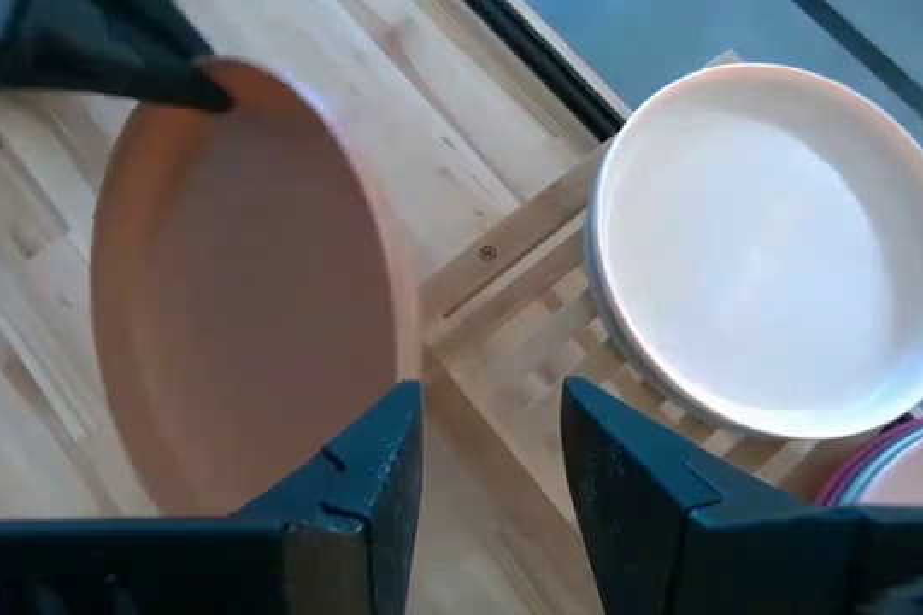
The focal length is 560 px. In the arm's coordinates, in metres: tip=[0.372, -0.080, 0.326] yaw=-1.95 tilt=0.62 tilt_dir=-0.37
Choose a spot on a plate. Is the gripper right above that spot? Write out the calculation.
Plate: pixel (780, 262)
Where the gripper would land: (459, 443)
Offset right in the picture ≈ 0.156 m
Offset up in the picture ≈ 0.085 m
Picture right, in the arm's axes = (cos(yaw), sin(yaw)) = (cos(-1.95), sin(-1.95)) = (-0.370, -0.929)
Picture up, in the arm's axes = (-sin(yaw), cos(yaw)) = (0.929, -0.370)
Move = offset right × picture right + offset up × picture up = 0.156 × (-0.370, -0.929) + 0.085 × (0.929, -0.370) = (0.021, -0.176) m
New position = tip + move = (0.372, -0.080) + (0.021, -0.176) = (0.393, -0.256) m
Length of the move = √(0.021² + (-0.176)²) = 0.177 m
Lined up (within 0.02 m)? 0.177 ≥ 0.02, so no
